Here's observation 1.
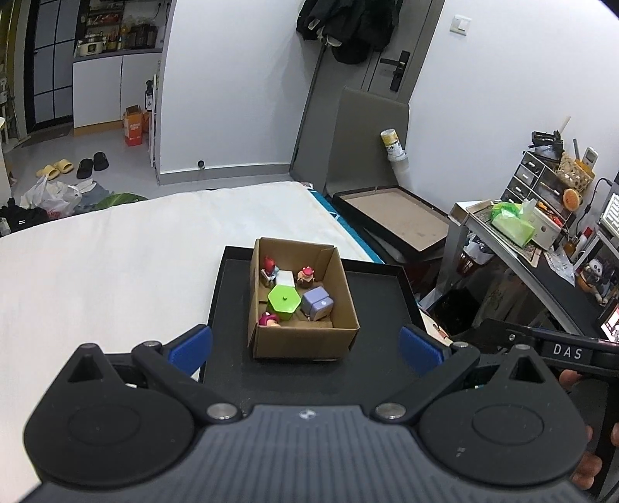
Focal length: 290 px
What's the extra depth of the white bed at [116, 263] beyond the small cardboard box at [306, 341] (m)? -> 0.111 metres.
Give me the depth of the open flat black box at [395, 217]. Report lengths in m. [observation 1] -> 0.979 metres.
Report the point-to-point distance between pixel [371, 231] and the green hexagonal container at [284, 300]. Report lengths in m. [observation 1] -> 0.468 metres.
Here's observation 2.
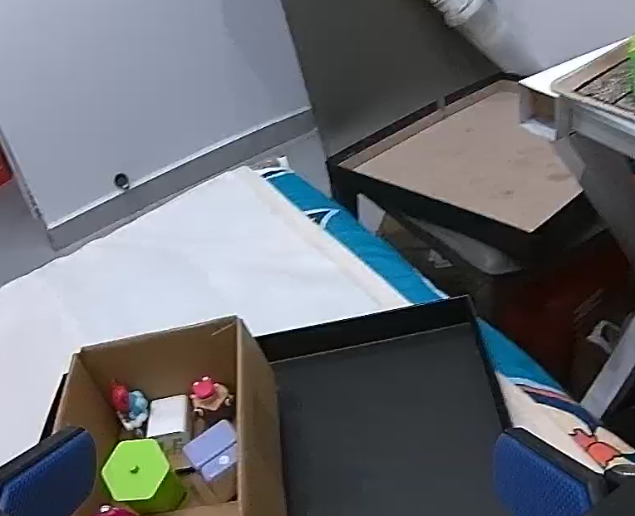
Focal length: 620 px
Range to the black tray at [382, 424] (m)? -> 0.505 metres.
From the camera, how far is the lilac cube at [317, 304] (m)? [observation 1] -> 0.510 metres.
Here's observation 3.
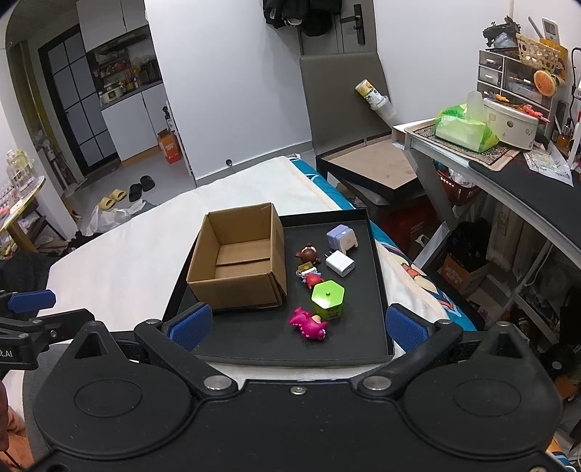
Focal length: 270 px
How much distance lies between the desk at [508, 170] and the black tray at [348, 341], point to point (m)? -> 0.394 metres.
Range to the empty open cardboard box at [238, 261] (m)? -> 0.584 metres.
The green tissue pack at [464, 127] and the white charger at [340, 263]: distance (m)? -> 0.349 metres.
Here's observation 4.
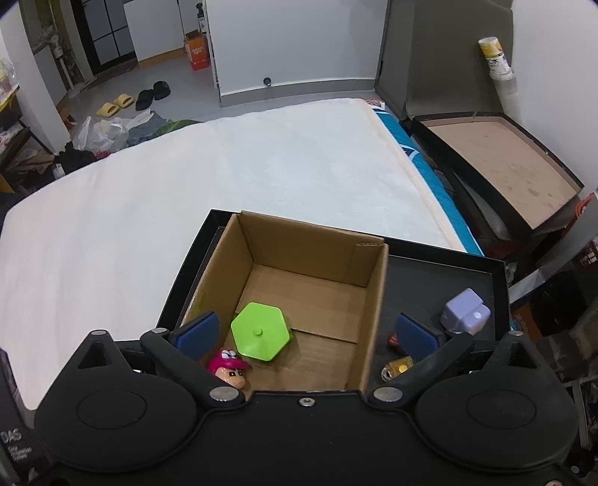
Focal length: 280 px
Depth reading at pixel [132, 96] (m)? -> 1.545 metres.
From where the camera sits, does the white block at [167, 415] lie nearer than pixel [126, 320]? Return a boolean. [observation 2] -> True
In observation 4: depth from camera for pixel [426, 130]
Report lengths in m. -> 0.510 metres.
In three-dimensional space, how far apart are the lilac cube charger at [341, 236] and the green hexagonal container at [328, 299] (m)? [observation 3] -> 0.151 metres.
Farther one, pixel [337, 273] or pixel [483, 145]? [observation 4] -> Pixel [483, 145].
